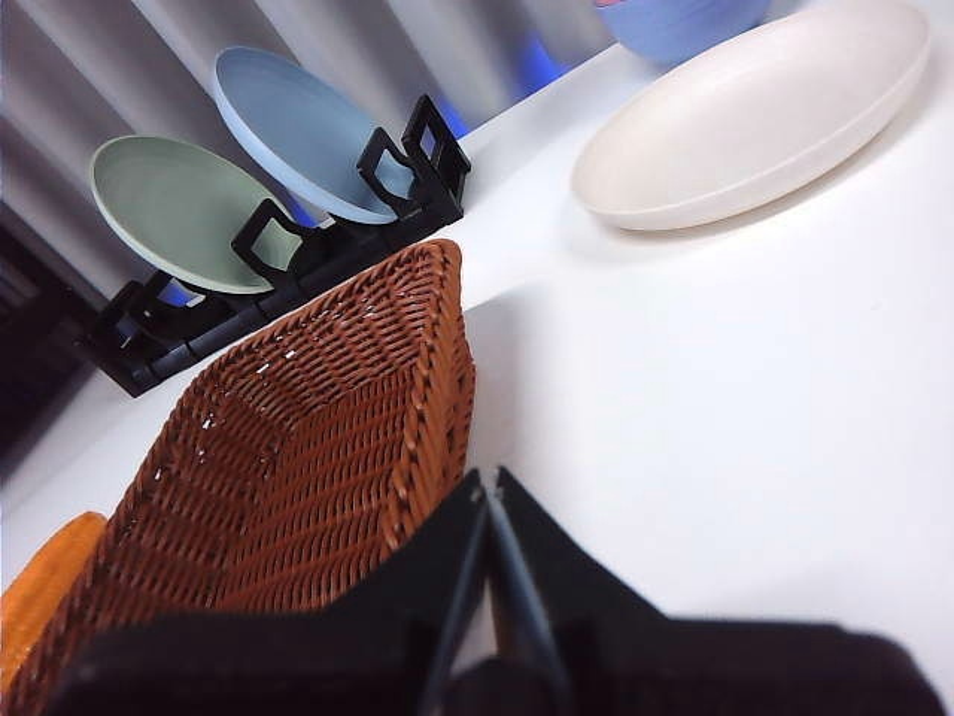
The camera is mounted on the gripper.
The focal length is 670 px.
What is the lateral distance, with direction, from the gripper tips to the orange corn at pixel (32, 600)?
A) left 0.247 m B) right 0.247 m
A) left 0.247 m
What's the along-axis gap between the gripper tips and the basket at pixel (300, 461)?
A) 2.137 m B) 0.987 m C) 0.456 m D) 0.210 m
D) 0.210 m
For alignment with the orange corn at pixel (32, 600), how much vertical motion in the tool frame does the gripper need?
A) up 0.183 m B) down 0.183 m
B) down 0.183 m
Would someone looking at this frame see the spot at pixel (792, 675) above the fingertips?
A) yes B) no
B) no
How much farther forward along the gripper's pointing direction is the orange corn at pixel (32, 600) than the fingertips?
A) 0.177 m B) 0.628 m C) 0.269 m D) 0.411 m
A) 0.177 m
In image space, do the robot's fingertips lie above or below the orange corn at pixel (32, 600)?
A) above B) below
A) above
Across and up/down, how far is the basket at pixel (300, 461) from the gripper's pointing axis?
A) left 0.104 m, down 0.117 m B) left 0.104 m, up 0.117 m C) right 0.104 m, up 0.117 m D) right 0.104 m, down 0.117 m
A) left 0.104 m, down 0.117 m
